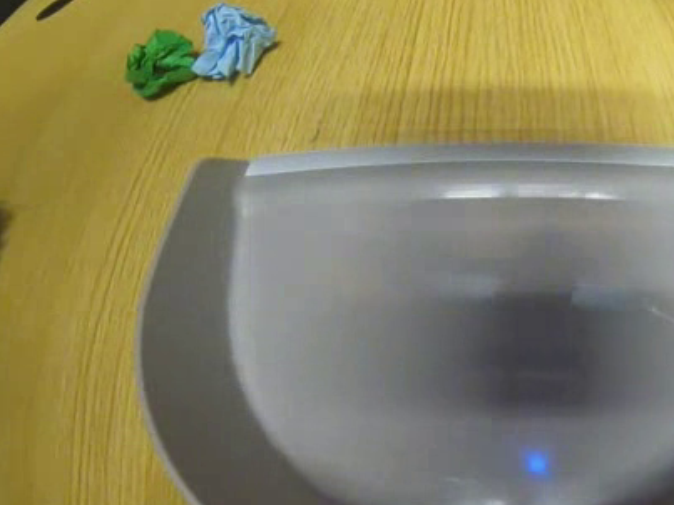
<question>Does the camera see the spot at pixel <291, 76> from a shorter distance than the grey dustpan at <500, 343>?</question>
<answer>no</answer>
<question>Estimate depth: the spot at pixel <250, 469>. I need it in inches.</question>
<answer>5.2 inches</answer>
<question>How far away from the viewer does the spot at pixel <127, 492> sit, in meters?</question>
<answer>0.158 meters</answer>
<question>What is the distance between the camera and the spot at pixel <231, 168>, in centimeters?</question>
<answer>19.3 centimeters</answer>
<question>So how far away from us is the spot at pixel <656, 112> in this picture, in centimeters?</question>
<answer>18.1 centimeters</answer>
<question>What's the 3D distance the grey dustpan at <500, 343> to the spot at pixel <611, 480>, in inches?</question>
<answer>2.1 inches</answer>
